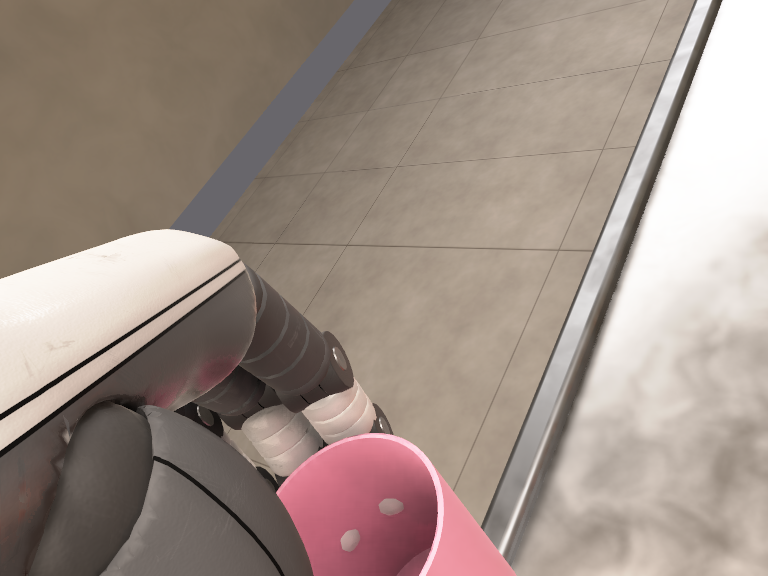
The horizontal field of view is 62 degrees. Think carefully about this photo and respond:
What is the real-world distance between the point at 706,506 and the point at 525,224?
1804mm

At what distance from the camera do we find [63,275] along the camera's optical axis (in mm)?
112

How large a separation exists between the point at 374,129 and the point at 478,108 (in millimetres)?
631

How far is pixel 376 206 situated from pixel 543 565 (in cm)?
237.4

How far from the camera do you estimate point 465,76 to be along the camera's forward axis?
128.58 inches

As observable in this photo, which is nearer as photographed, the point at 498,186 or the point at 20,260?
the point at 498,186

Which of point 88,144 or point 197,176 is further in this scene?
point 197,176

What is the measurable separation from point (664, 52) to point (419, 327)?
1507mm

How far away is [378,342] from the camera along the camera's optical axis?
2303mm

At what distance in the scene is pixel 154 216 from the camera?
12.575 feet

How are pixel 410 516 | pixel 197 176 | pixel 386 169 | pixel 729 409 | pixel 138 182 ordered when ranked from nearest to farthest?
pixel 410 516 → pixel 729 409 → pixel 386 169 → pixel 138 182 → pixel 197 176

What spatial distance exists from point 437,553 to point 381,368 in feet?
6.710

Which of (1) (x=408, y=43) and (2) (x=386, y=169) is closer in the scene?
(2) (x=386, y=169)

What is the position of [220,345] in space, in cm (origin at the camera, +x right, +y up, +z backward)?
(-3.7, -1.3, -14.3)

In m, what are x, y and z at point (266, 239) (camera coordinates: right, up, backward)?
(-0.590, 0.244, -3.209)

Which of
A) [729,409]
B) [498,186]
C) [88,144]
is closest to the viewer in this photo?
[729,409]

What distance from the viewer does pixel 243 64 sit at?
4241 mm

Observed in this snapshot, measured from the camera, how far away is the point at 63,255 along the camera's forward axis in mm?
3452

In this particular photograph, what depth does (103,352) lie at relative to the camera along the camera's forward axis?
0.338 feet

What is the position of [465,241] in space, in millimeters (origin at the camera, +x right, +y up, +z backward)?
(309, 176, -2423)

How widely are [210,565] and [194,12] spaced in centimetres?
438.1

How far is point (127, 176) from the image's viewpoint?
369.3 cm

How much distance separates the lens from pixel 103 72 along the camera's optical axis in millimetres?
3554
